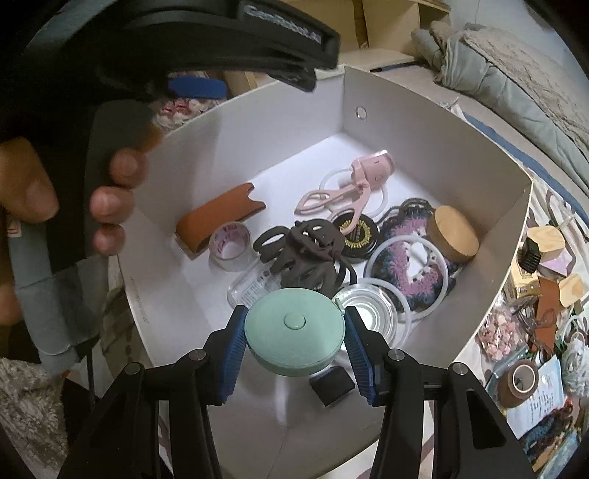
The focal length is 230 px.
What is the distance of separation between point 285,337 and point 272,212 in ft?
0.588

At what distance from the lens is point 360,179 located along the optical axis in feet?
0.749

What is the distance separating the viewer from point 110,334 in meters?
0.201

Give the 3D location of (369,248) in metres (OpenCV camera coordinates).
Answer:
(0.067, -0.005, 0.204)

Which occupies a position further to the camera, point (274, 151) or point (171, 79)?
point (274, 151)

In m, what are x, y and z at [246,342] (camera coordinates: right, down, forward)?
(-0.025, 0.045, 0.107)

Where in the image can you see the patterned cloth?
(543,430)

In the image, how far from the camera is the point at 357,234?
0.686ft

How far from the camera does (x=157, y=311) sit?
0.125 m

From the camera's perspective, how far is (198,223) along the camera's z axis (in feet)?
0.773

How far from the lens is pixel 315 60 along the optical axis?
66mm

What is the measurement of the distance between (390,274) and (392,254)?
0.064ft

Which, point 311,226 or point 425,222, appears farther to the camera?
point 425,222

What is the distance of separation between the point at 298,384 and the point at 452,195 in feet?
0.859

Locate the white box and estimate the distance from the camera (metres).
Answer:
[423, 122], 0.191 metres

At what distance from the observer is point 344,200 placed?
0.793ft

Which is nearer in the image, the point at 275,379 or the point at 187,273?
the point at 275,379

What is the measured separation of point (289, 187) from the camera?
0.270 meters

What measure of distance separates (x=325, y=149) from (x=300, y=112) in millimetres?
69
